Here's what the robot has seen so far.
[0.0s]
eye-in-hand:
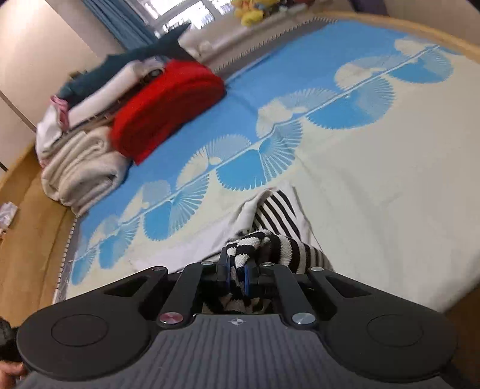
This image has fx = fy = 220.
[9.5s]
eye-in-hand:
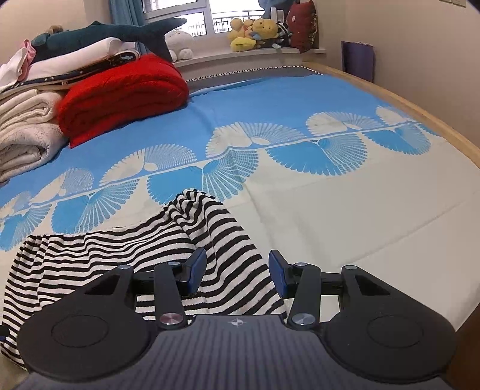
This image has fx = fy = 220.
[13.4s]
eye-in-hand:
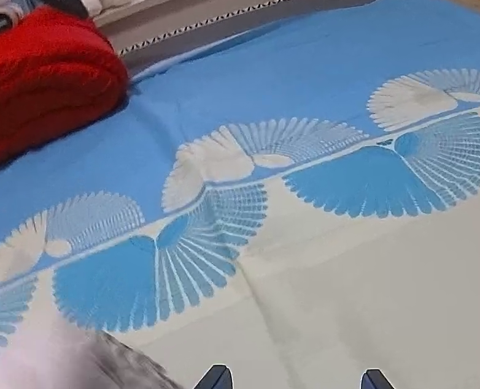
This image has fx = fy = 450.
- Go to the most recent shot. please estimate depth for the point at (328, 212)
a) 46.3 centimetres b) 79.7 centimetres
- a
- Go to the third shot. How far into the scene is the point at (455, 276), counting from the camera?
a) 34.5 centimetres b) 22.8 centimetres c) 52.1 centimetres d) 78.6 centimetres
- a
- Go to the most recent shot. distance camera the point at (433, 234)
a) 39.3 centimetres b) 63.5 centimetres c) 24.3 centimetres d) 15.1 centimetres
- a
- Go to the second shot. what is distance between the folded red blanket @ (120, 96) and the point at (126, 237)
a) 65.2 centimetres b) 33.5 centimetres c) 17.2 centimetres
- a
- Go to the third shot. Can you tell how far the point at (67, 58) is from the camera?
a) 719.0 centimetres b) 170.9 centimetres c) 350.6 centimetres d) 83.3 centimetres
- d
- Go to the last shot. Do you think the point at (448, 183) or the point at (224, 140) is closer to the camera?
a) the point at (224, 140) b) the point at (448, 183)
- b
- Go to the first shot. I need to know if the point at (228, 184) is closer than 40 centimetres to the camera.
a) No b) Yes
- a
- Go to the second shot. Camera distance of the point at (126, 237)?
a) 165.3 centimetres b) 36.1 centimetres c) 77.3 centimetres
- b
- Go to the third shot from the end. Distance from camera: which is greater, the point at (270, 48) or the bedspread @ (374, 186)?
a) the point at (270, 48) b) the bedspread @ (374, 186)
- a
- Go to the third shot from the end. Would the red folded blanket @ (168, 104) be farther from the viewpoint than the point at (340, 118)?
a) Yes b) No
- a
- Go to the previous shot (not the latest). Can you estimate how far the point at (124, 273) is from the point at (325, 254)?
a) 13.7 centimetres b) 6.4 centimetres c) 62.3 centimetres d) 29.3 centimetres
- d
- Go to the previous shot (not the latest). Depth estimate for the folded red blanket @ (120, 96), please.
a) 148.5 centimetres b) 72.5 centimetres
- b
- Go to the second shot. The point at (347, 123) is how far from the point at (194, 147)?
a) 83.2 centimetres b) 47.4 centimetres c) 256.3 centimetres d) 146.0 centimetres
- b
